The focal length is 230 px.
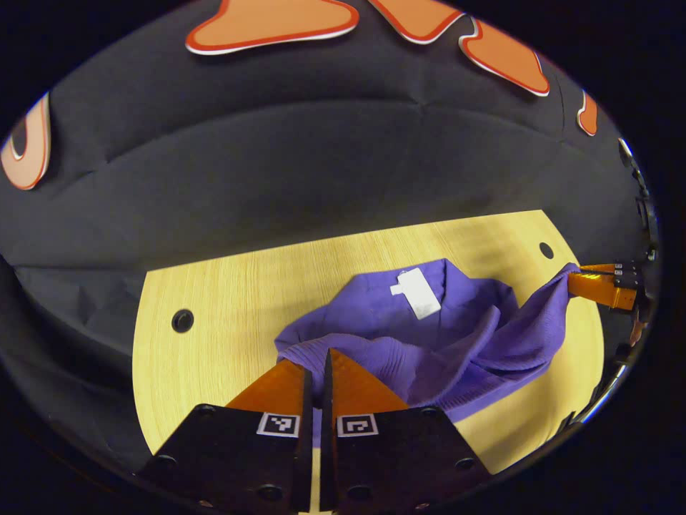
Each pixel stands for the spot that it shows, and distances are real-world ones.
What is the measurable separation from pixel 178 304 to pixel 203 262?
12.3 centimetres

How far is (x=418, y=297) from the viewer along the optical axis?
392mm

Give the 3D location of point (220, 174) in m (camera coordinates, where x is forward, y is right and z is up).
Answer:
(0.235, -0.147, 0.118)

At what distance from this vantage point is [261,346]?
343mm

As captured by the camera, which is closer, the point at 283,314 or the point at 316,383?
the point at 316,383

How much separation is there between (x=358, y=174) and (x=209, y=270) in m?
0.374

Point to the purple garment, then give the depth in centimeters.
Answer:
(430, 336), 34.7 centimeters

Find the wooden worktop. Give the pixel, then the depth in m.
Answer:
(201, 357), 0.322 m

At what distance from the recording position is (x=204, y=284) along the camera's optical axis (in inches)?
16.37

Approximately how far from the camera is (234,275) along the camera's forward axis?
431 millimetres

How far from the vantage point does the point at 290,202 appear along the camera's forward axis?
0.322 m

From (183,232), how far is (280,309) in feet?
0.761

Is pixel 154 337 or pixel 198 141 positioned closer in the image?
pixel 198 141

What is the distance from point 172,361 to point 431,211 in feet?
2.036

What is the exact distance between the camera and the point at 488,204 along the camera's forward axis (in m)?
0.440

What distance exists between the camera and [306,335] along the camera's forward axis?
34.8 centimetres

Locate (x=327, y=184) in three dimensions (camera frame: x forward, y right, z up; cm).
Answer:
(30.3, -1.9, 11.5)

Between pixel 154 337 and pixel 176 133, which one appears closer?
pixel 176 133

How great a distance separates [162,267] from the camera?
1.314 feet
